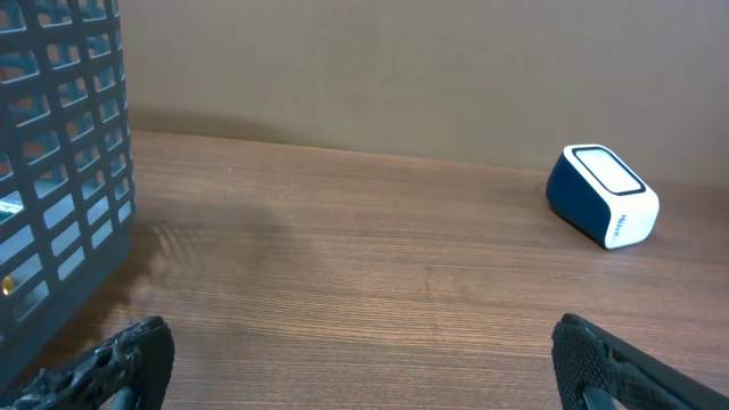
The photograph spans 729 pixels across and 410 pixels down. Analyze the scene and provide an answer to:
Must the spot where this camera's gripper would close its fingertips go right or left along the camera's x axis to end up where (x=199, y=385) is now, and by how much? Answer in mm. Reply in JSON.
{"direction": "left", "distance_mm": 110}

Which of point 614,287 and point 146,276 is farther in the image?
point 614,287

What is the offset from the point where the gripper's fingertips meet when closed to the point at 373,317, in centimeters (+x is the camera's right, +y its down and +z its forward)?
(0.6, 6.1, 21.7)

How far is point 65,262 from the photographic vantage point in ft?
0.876

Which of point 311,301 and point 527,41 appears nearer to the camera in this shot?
point 311,301

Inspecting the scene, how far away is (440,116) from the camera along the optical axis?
58.7 cm

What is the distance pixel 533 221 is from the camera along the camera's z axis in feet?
1.570

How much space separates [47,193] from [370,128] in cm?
43.8

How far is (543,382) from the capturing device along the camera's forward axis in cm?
27.7

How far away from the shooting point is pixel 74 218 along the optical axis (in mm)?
255

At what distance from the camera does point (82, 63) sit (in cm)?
23.5

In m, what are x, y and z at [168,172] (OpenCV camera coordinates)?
(-0.256, -0.041, 0.474)

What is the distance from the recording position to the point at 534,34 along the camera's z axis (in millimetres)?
520

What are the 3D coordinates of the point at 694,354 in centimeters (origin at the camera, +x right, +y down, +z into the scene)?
(28.3, 13.0, 31.6)

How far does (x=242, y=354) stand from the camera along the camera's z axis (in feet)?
0.876

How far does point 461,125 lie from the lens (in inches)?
23.40

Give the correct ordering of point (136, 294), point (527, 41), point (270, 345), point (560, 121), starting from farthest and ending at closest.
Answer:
point (560, 121)
point (527, 41)
point (136, 294)
point (270, 345)

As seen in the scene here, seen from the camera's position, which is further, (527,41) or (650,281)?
(527,41)

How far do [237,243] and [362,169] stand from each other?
0.233 metres

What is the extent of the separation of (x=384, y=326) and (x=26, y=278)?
247mm

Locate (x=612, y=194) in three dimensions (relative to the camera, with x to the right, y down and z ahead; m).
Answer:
(0.285, -0.012, 0.427)

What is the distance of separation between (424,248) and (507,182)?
23.9cm

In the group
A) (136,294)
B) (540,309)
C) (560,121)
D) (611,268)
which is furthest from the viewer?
(560,121)

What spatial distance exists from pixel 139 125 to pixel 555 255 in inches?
25.27

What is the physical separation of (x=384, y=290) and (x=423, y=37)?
0.373 m

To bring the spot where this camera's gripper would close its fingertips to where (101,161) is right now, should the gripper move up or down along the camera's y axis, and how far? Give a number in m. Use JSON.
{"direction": "up", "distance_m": 0.066}

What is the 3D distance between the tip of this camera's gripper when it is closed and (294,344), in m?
0.206
